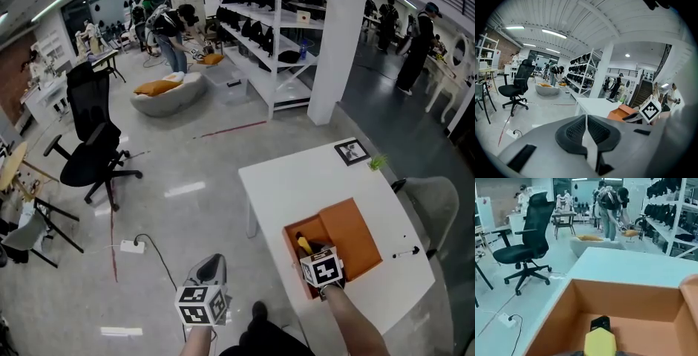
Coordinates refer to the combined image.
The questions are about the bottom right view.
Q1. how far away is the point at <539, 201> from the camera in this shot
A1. Roughly 1.59 m.

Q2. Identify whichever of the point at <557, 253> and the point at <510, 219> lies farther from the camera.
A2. The point at <510, 219>.

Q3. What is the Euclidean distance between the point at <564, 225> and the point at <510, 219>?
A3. Roughly 2.19 m.

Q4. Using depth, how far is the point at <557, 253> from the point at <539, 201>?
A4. Roughly 1.21 m.

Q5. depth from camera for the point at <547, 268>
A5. Roughly 2.09 m.

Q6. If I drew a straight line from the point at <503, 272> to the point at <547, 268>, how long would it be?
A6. Roughly 0.80 m.

